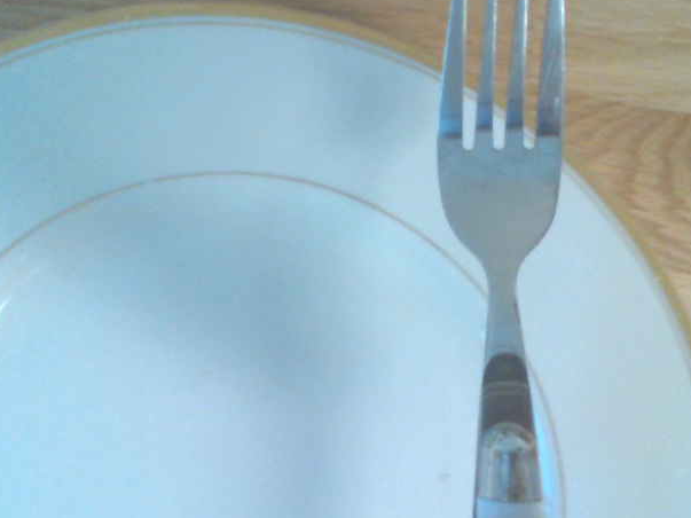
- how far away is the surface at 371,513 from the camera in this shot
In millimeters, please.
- 190 millimeters.
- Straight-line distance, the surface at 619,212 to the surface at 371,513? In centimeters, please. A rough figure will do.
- 11 centimeters.
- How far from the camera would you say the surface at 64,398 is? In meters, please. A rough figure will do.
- 0.18 meters.
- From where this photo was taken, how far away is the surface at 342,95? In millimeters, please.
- 183 millimeters.
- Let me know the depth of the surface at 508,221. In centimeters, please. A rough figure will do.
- 14 centimeters.
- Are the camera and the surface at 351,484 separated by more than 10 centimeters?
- Yep.
